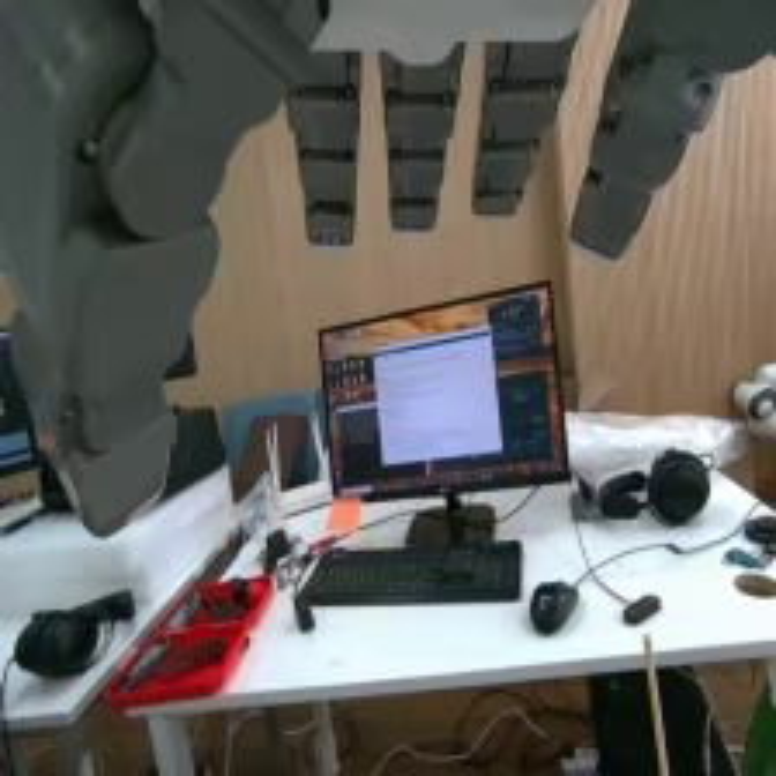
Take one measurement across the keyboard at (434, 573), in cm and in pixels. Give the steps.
Actual size ~ 41.4 cm
Edges: (313, 577), (520, 571)
Size in the image = sqrt((520 - 313)**2 + (577 - 571)**2) = 207 px
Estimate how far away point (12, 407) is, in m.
1.291
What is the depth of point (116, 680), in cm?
77.8
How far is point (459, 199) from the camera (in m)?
2.488
